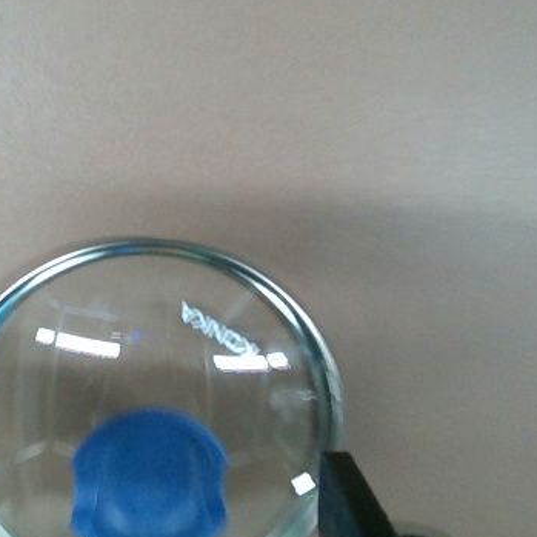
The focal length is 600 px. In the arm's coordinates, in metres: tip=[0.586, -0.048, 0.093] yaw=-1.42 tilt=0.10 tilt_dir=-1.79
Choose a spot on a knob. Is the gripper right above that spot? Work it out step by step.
Knob: pixel (148, 488)
Going straight down, the gripper lands at: (141, 425)
Error right in the picture: about 0.002 m
Error up in the picture: about -0.023 m
Picture right, in the arm's axes = (cos(yaw), sin(yaw)) = (cos(-1.42), sin(-1.42)) = (0.150, -0.989)
Picture up, in the arm's axes = (-sin(yaw), cos(yaw)) = (0.989, 0.150)
Move = error right * picture right + error up * picture up = 0.002 * (0.150, -0.989) + (-0.023) * (0.989, 0.150) = (-0.022, -0.005) m
Goal = tip + move = (0.586, -0.048) + (-0.022, -0.005) = (0.564, -0.053) m
Length of the move = sqrt((-0.022)^2 + (-0.005)^2) = 0.023 m
Lined up (within 0.02 m)? 0.023 >= 0.02, so no
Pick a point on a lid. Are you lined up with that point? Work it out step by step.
Lid: pixel (148, 330)
Going straight down, the gripper lands at: (141, 425)
Error right in the picture: about 0.005 m
Error up in the picture: about 0.019 m
Picture right, in the arm's axes = (cos(yaw), sin(yaw)) = (cos(-1.42), sin(-1.42)) = (0.150, -0.989)
Picture up, in the arm's axes = (-sin(yaw), cos(yaw)) = (0.989, 0.150)
Move = error right * picture right + error up * picture up = 0.005 * (0.150, -0.989) + 0.019 * (0.989, 0.150) = (0.020, -0.002) m
Goal = tip + move = (0.586, -0.048) + (0.020, -0.002) = (0.606, -0.050) m
Length of the move = sqrt(0.020^2 + (-0.002)^2) = 0.02010 m
Lined up (within 0.02 m)? 0.02010 >= 0.02, so no
